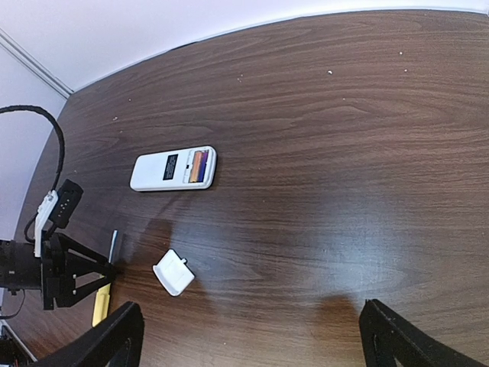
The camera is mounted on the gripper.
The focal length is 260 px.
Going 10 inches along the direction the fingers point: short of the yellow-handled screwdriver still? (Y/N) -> N
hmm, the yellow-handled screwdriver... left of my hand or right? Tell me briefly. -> Easy: left.
